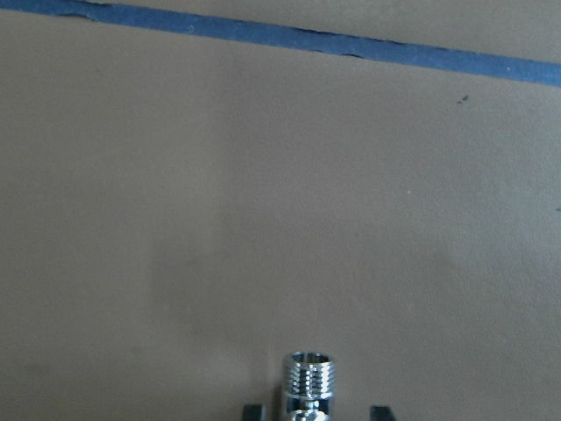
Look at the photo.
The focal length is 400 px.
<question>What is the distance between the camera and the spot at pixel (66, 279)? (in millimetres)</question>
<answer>Approx. 193 millimeters.</answer>
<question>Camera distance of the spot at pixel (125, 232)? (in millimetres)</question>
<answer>Approx. 193 millimeters.</answer>
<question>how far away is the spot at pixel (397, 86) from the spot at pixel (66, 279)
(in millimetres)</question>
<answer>Approx. 183 millimeters.</answer>
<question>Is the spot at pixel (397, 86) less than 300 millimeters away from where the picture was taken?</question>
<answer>Yep.</answer>
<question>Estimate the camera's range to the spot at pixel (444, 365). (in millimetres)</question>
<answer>Approx. 186 millimeters.</answer>
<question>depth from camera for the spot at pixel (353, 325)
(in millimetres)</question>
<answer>Approx. 188 millimeters.</answer>
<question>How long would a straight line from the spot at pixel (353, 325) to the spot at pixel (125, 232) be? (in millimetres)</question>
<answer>Approx. 116 millimeters.</answer>
